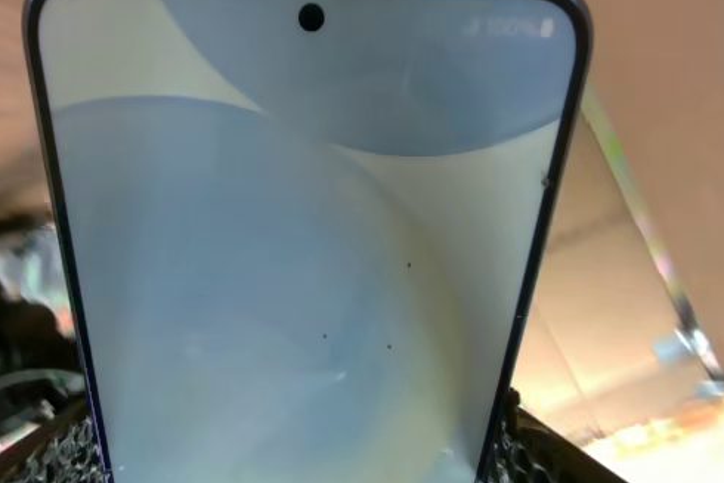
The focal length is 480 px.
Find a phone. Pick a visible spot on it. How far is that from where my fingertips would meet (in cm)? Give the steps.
Where the fingertips would meet: pixel (300, 426), depth ≈ 9.5 cm
Phone: pixel (306, 138), depth ≈ 6.8 cm
Forward = object depth − fingertip depth = 6.8 − 9.5 = -2.7 cm
Right of the fingertips ≈ 0.1 cm
Down from the fingertips ≈ -5.0 cm
Total distance = √(forward² + right² + down²) = √((-2.7)² + 0.1² + (-5.0)²) = 5.7 cm
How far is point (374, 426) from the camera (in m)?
0.087
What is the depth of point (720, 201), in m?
0.597
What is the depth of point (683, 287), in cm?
81.6
